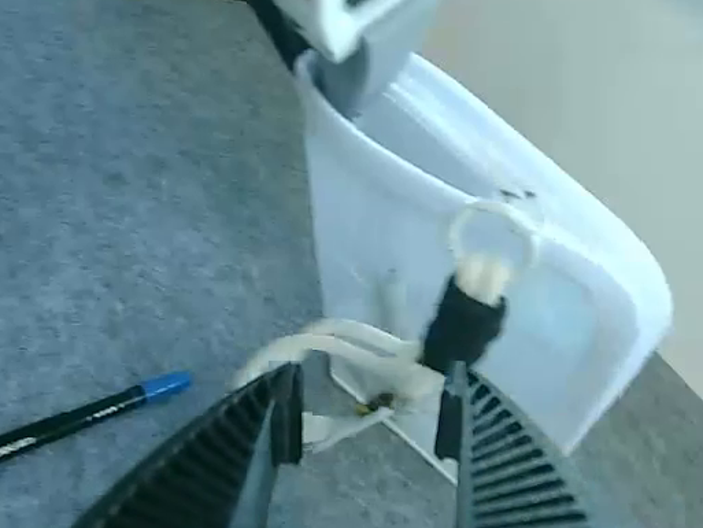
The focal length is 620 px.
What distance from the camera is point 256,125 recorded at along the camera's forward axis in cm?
50.1

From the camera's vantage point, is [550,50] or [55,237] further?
[550,50]

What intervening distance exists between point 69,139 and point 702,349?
0.472 meters

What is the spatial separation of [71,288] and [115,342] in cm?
3.9

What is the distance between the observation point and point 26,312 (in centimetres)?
29.8

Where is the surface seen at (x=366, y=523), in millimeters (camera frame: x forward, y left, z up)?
(290, -7, -121)

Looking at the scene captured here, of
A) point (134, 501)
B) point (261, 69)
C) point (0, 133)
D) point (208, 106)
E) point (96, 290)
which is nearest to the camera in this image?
point (134, 501)

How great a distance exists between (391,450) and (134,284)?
0.163m

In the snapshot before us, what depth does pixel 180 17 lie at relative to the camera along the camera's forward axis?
58.8 cm

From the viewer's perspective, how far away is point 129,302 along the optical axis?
32.5 centimetres

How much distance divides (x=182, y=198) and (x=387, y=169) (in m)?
0.251

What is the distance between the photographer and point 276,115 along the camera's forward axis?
525 millimetres

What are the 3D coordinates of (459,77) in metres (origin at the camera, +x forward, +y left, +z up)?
(0.604, -0.106, 0.182)

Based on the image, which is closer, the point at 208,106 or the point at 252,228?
the point at 252,228

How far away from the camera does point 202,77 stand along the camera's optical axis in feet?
1.717

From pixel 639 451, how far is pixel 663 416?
2.11 inches

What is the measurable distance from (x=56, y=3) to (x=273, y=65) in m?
0.189

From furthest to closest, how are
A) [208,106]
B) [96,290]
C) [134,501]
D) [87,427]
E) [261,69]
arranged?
[261,69] → [208,106] → [96,290] → [87,427] → [134,501]

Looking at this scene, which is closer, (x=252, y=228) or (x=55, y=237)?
(x=55, y=237)

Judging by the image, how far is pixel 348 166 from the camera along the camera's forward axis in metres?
0.191

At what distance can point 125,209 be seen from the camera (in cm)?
37.2

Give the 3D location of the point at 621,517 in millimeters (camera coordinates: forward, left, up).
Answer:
(355, -154, -145)

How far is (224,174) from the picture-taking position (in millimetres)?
437
